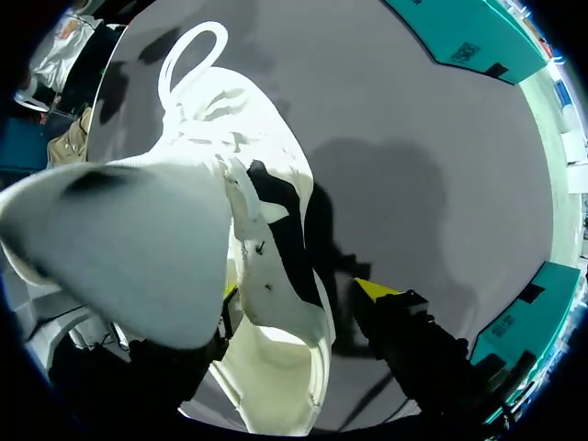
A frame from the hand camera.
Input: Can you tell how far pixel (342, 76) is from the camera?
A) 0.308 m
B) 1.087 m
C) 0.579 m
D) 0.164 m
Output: D)
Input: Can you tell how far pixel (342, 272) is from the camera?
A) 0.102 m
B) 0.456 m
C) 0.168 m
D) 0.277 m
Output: C)
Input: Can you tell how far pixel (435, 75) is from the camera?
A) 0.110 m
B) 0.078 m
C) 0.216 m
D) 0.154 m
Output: D)
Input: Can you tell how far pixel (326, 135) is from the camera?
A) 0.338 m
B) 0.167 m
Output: B)
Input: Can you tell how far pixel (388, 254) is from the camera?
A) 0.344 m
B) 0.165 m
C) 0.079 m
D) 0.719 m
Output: B)
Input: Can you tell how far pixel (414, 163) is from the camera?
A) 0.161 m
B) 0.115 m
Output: A)
